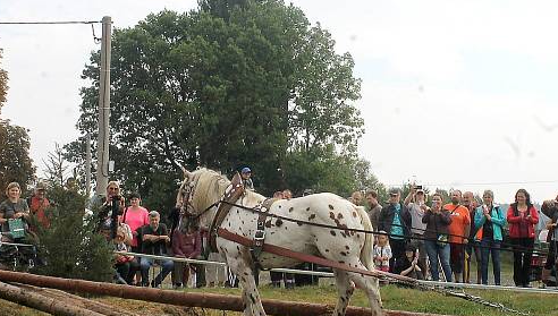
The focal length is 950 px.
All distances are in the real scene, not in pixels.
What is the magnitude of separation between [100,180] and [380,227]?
30.4 feet

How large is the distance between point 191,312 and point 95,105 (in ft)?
132

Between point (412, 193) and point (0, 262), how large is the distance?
358 inches

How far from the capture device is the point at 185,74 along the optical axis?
175 ft

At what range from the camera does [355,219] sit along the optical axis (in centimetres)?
1274

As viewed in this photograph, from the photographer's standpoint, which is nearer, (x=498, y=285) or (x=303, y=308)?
(x=303, y=308)

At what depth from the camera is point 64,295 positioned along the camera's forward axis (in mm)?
14501

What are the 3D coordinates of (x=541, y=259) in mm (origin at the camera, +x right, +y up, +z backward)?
(6043, -2351, -22080)

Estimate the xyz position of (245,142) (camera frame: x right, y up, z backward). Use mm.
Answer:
(-1864, 883, -52978)

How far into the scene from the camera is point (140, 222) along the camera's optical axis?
20111mm

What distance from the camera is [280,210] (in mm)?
12961

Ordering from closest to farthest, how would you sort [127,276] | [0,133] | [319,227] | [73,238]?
1. [319,227]
2. [73,238]
3. [127,276]
4. [0,133]

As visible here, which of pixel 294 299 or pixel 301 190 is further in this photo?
pixel 301 190

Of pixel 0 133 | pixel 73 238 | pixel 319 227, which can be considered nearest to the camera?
pixel 319 227

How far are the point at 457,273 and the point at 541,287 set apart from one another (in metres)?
1.79

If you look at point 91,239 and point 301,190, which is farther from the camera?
point 301,190

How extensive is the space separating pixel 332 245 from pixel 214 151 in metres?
40.6

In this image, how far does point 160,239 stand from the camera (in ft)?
66.2

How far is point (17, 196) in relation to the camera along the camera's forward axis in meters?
17.8

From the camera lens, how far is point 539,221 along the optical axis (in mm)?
21330

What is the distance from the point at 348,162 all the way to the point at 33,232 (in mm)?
44584

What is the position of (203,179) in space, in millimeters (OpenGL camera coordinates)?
(-1110, -317, -13982)

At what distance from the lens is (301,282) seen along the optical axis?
2225 cm
